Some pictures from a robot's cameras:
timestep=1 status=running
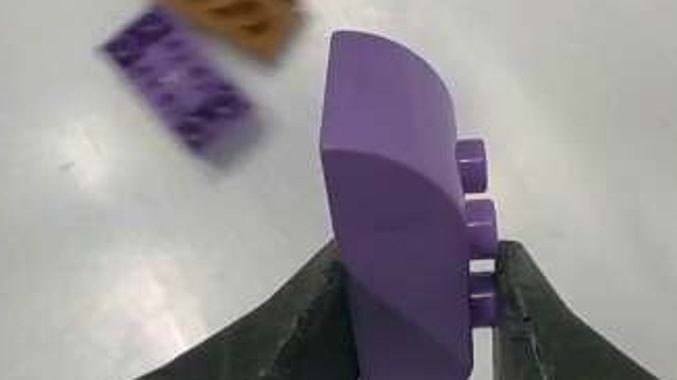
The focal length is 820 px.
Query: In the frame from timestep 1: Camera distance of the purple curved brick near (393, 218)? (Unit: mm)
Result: 119 mm
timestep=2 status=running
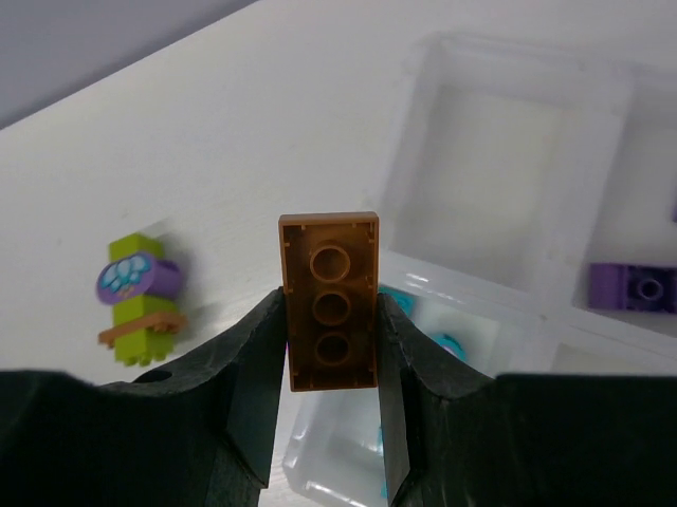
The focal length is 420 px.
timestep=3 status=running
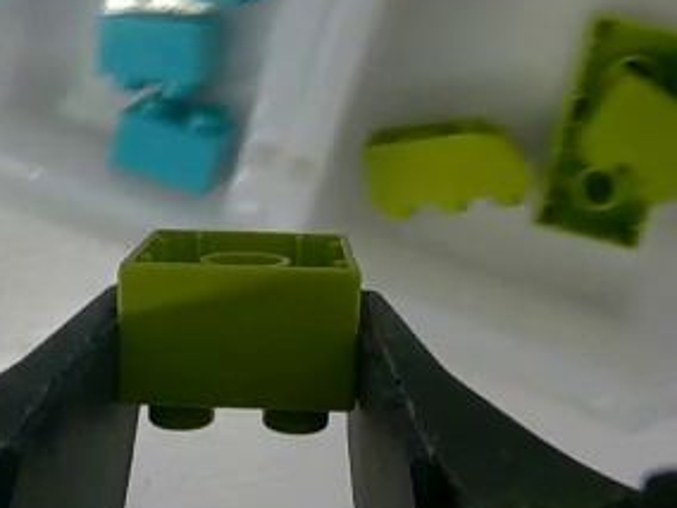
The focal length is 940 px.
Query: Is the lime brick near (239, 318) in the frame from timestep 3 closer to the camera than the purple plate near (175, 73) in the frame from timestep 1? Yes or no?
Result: yes
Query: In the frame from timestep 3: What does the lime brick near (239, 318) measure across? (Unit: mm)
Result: 31 mm
